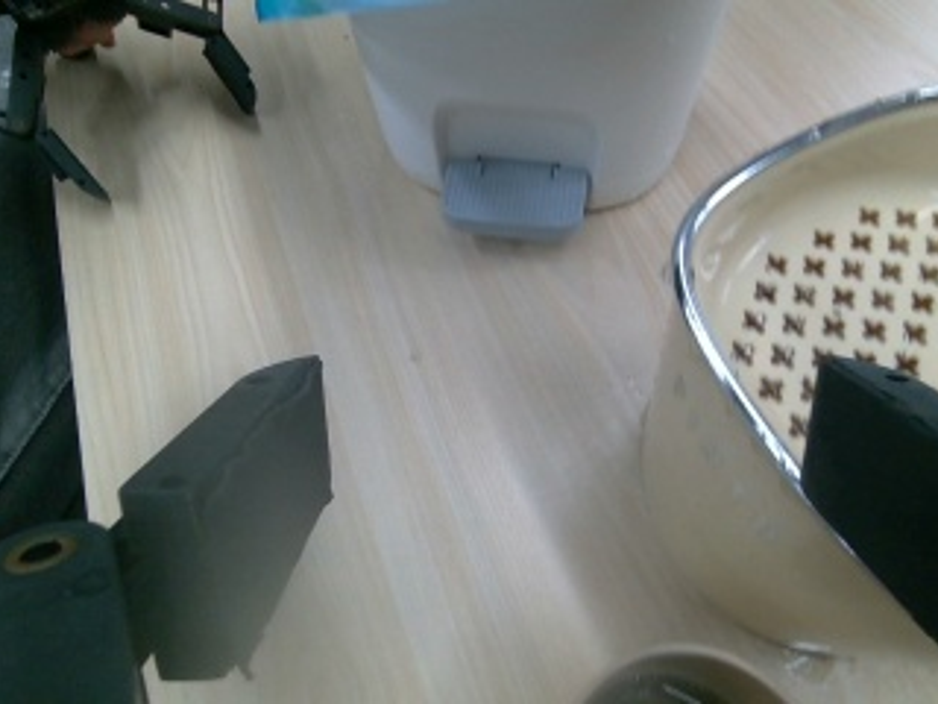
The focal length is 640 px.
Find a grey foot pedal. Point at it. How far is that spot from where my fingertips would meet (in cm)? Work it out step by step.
Where the fingertips would meet: pixel (559, 388), depth: about 11.2 cm
Grey foot pedal: pixel (511, 198), depth: about 29.9 cm
Ahead = object depth - fingertip depth = 29.9 - 11.2 = 18.7 cm
Right of the fingertips: about -0.8 cm
Down from the fingertips: about -7.8 cm
Total distance = sqrt(ahead^2 + right^2 + down^2) = sqrt(18.7^2 + (-0.8)^2 + (-7.8)^2) = 20.3 cm
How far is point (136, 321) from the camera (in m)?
0.308
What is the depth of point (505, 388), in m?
0.287
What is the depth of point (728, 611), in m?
0.233
